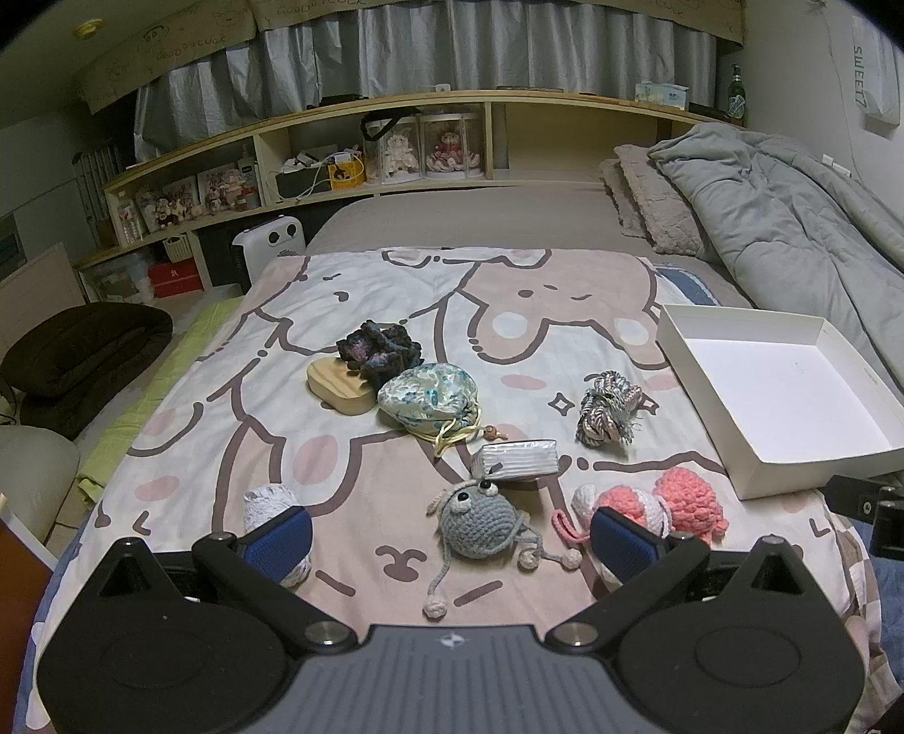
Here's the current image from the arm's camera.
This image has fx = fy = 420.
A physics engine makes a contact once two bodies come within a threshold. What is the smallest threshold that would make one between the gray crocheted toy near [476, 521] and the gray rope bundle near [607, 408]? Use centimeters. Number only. 11.4
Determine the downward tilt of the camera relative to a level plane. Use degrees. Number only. 35
